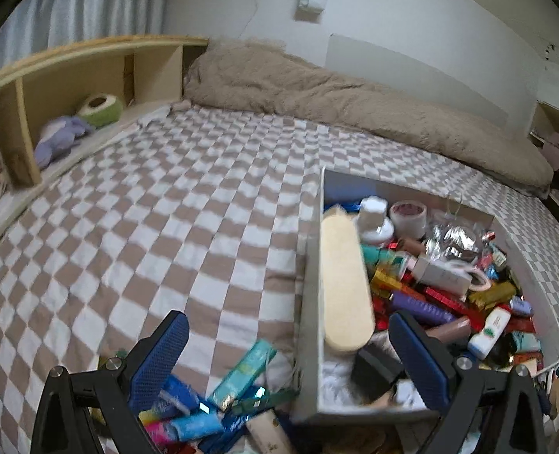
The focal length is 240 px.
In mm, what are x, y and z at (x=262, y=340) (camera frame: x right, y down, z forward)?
(-17, 109, 212)

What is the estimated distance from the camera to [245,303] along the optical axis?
25.2 cm

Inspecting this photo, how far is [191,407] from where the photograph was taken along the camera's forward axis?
0.137 meters

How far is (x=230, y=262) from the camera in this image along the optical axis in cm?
29.5

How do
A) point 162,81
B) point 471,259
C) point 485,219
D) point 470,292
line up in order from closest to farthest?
1. point 470,292
2. point 471,259
3. point 485,219
4. point 162,81

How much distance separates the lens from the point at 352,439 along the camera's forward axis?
0.391 feet

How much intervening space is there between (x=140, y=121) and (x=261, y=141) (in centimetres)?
39.4

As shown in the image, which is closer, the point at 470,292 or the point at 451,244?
the point at 470,292

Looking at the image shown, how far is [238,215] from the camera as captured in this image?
37.1 cm

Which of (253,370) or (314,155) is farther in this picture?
(314,155)

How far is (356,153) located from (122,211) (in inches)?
23.12

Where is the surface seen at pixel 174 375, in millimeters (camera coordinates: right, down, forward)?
(-95, 130, 169)

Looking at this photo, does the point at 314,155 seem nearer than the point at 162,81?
Yes

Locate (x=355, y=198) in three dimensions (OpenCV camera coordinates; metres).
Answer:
(0.099, -0.038, 0.302)

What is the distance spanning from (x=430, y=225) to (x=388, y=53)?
1103 millimetres

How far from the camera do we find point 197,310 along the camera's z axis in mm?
231

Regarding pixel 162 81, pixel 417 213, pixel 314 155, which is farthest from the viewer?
pixel 162 81

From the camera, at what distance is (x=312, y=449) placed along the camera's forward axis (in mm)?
130

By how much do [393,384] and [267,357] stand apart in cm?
12.2

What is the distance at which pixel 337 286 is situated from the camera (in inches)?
6.49

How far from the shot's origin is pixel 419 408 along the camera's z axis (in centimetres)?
8.4

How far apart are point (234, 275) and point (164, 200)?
194 mm

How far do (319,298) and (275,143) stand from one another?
54.8cm
